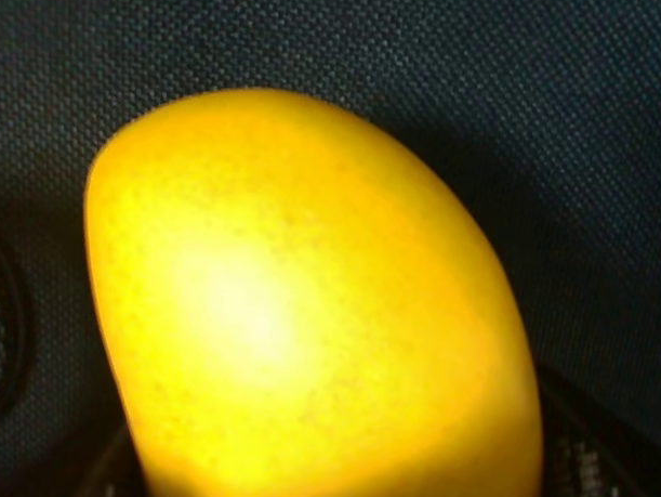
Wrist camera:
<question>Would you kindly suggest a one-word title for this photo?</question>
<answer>Mango</answer>
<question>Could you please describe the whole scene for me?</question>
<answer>A smooth, rounded yellow object that looks like a mango fills much of the view, with a bright glare on its surface. It rests against a dark, woven fabric-like background. Some dark shapes can be seen near the lower edges of the picture.</answer>
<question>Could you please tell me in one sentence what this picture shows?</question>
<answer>The picture shows a close-up of a shiny yellow, mango-like object against a dark woven fabric.</answer>
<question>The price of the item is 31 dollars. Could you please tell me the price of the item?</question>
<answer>31 dollars</answer>
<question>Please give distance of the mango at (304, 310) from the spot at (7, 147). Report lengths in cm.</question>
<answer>10.2 cm</answer>
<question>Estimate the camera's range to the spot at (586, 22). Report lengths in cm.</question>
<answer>14.9 cm</answer>
